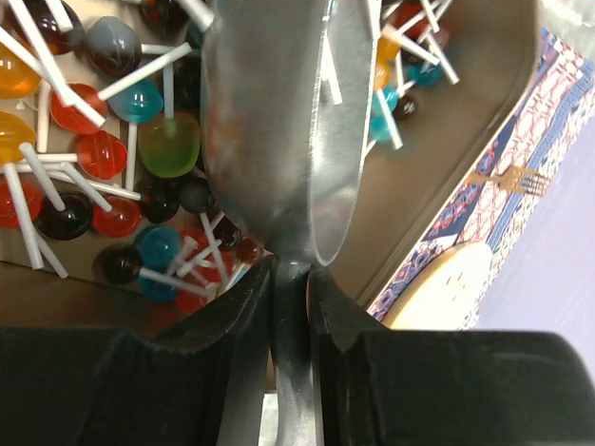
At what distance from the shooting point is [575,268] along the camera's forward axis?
49.0 centimetres

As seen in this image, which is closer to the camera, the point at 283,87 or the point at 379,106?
the point at 283,87

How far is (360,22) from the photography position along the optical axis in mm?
129

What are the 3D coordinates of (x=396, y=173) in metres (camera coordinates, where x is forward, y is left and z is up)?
(0.194, -0.052, 0.026)

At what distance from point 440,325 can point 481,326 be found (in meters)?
0.200

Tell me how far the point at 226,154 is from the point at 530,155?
402 millimetres

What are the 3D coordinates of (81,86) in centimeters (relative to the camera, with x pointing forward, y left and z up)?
(9.9, 5.7, 3.6)

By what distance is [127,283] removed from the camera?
0.135 m

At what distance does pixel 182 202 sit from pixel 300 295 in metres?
0.057

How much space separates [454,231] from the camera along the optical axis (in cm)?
35.4

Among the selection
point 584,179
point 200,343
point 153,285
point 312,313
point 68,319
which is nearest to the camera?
point 200,343

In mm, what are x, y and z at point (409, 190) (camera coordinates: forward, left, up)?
(188, -57, 16)

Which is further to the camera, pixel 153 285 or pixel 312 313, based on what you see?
pixel 153 285

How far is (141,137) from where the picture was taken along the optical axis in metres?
0.119

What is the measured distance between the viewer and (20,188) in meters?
0.100

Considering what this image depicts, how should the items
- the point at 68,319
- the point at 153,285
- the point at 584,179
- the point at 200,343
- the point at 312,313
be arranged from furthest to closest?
the point at 584,179, the point at 153,285, the point at 68,319, the point at 312,313, the point at 200,343

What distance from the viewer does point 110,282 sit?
0.428 feet

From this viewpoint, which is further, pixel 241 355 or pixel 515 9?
pixel 515 9

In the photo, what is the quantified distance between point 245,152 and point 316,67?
0.084 feet

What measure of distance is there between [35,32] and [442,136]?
164 mm

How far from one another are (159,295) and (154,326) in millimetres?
12

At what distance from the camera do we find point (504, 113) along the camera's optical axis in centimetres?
17.1

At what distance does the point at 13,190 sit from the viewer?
0.099 metres
